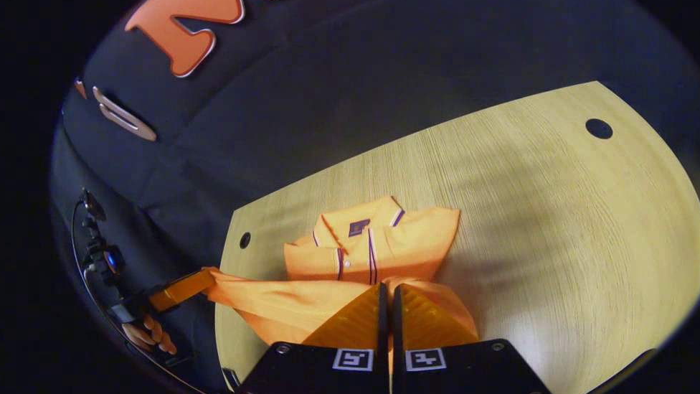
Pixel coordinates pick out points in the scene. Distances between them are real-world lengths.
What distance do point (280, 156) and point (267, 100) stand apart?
0.544 feet

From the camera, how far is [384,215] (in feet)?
1.150

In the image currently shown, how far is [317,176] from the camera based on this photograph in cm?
54.6

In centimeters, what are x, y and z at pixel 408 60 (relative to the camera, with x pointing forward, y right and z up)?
(27.7, 7.8, 23.0)

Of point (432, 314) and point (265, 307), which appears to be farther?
point (265, 307)

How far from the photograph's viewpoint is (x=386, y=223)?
1.114 ft

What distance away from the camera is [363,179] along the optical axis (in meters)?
0.447

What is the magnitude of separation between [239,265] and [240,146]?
0.335 m

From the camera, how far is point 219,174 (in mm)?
552

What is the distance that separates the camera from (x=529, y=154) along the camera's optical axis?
26.3cm

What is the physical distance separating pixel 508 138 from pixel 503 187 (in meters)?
0.110

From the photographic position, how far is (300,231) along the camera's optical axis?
1.520ft

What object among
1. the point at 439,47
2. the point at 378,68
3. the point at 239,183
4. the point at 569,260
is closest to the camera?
the point at 569,260

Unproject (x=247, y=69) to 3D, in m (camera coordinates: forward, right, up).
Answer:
(0.285, -0.172, 0.223)

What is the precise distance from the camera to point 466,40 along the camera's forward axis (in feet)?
0.740

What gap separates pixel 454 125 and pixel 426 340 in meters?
0.413

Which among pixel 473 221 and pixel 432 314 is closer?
pixel 432 314

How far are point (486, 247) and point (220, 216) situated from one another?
2.704 ft

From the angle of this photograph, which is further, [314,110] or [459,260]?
[314,110]

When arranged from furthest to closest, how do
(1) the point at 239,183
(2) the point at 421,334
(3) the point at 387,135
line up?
(1) the point at 239,183 > (3) the point at 387,135 > (2) the point at 421,334

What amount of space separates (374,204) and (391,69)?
248mm

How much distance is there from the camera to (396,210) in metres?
0.345

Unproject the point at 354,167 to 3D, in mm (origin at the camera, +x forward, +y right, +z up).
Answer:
(482, 9, 70)
